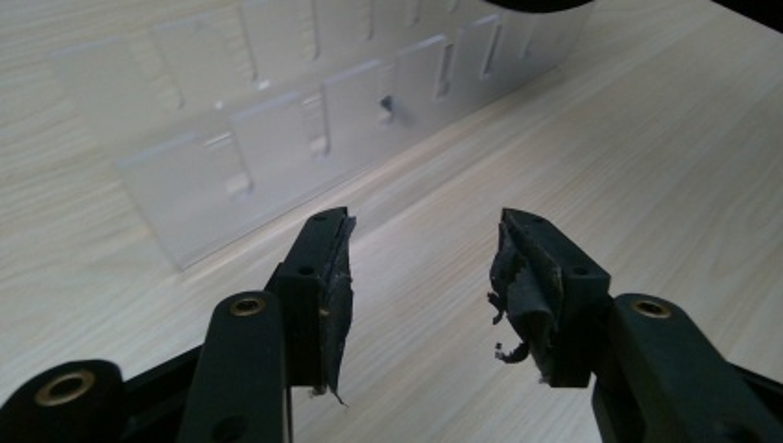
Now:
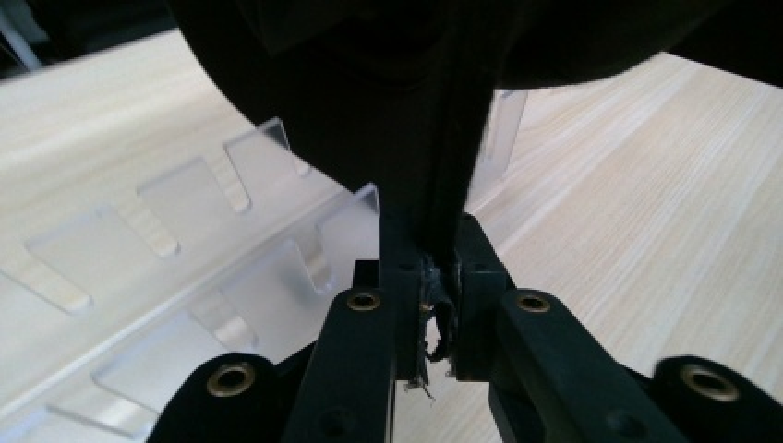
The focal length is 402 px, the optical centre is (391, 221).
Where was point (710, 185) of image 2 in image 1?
[719, 96]
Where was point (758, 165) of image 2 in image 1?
[758, 87]
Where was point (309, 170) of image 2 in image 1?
[413, 21]
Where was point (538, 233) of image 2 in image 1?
[584, 107]
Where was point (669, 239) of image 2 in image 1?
[684, 125]
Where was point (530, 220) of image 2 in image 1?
[578, 98]
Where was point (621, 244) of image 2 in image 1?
[647, 123]
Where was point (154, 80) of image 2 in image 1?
out of view
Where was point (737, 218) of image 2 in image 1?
[737, 120]
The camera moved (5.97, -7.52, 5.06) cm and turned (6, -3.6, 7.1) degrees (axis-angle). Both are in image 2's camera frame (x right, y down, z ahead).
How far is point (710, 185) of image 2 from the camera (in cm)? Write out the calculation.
Match in image 1: (719, 96)
Lens distortion: small
Without the rotation = (719, 96) rotated by (-6, 3.6, -7.1) degrees = (735, 94)
Shift in y = 94 - 185 = -91 px
Pixels from centre = 94 - 221 = -127 px
Depth = (focal length * move down - pixels from centre * move ahead) / shift = (402 * (-7.52) - (-127) * 5.06) / (-91) = (-3023.04 - (-642.62)) / (-91) = -2380.42 / (-91) = 26.2 cm
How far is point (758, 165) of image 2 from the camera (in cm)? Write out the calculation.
Match in image 1: (758, 87)
Lens distortion: small
Without the rotation = (758, 87) rotated by (-6, 3.6, -7.1) degrees = (775, 79)
Shift in y = 79 - 165 = -86 px
Pixels from centre = 79 - 221 = -142 px
Depth = (focal length * move down - pixels from centre * move ahead) / shift = (402 * (-7.52) - (-142) * 5.06) / (-86) = (-3023.04 - (-718.52)) / (-86) = -2304.52 / (-86) = 26.8 cm
